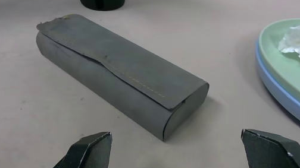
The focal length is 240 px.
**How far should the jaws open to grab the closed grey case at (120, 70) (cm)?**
5.2 cm.

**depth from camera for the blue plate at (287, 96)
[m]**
0.173 m.

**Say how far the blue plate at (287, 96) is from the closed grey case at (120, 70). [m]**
0.124 m.

